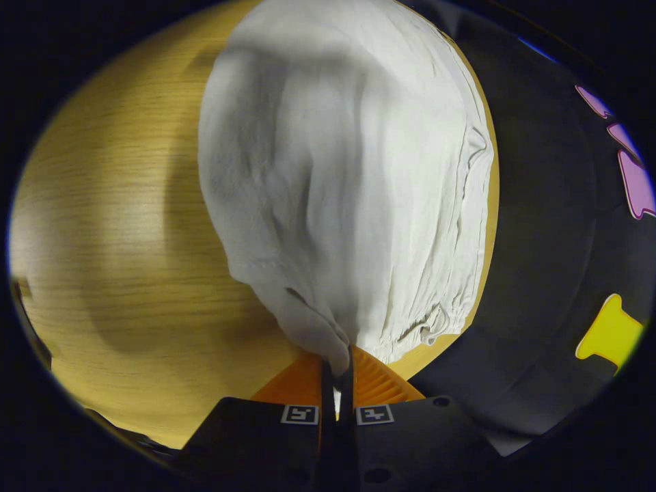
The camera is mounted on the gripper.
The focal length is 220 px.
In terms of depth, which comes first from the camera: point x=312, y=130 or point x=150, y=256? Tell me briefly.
Point x=150, y=256.
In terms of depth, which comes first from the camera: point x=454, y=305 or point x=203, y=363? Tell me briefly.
Point x=203, y=363.
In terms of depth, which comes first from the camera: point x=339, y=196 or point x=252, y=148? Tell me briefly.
Point x=252, y=148.
